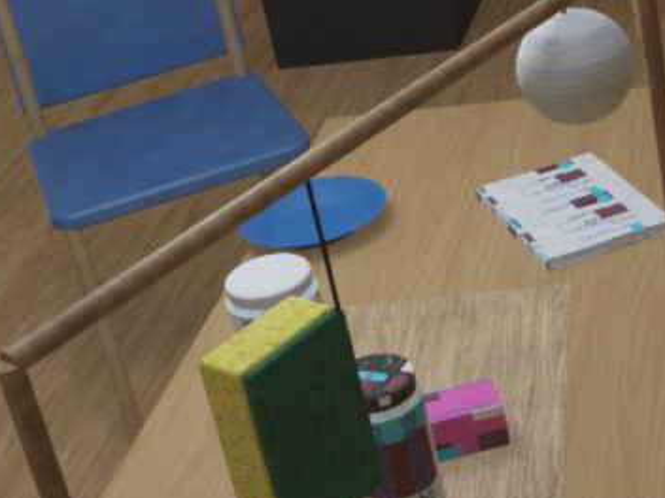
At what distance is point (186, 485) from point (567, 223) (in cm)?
49.4

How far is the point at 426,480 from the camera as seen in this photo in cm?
113.0

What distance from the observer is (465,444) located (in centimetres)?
126.4

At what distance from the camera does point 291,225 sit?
1.716 metres

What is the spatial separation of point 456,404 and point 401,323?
22.5 cm

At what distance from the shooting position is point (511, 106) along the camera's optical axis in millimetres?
1894

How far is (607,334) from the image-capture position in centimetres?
138.8

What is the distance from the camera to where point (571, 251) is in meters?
1.511

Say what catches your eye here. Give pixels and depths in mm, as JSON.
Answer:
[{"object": "plate", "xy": [337, 210], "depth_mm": 1726}, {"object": "ball", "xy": [575, 66], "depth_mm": 844}, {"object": "sponge", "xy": [293, 423], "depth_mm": 747}, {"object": "book", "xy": [573, 210], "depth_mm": 1588}]

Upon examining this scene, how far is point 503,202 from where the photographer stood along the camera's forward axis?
64.43 inches

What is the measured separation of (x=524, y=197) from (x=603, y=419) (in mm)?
412

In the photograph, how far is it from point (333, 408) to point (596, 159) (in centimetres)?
97.6

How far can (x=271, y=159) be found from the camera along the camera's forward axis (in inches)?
97.46

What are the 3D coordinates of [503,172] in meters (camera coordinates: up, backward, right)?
(0.086, -1.732, 0.192)

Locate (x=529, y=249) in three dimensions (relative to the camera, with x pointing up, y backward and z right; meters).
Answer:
(-0.001, -1.550, 0.198)
